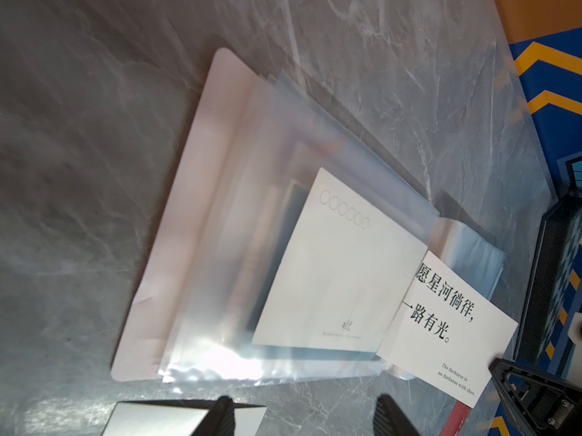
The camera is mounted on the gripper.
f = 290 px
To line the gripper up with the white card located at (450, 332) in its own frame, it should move 133 millimeters to the right and 96 millimeters down.
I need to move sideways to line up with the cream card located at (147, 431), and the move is 80 millimeters to the left.
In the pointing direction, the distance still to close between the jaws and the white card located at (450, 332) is 141 millimeters.
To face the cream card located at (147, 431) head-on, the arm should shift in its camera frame down.
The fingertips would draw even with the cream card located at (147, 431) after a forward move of 27 millimeters.
